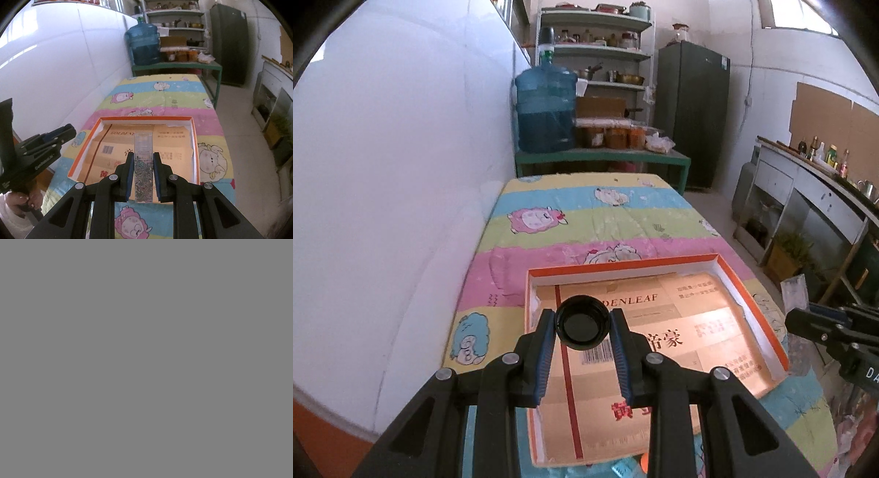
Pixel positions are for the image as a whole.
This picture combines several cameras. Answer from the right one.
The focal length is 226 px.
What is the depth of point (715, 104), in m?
1.452
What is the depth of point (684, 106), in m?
1.477
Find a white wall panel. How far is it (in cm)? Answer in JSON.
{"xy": [403, 184], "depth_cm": 16.9}
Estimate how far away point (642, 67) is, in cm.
154.0
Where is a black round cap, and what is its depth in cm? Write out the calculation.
Location: (581, 323)
Edge pixels: (582, 294), (582, 351)
Size in pixels = 351 − 294 = 57 px
Real size ≈ 3.1 cm
Depth = focal length × real size / size in pixels = 226 × 3.1 / 57 = 12.3 cm
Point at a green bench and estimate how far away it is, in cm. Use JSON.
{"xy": [604, 158], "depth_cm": 90.6}
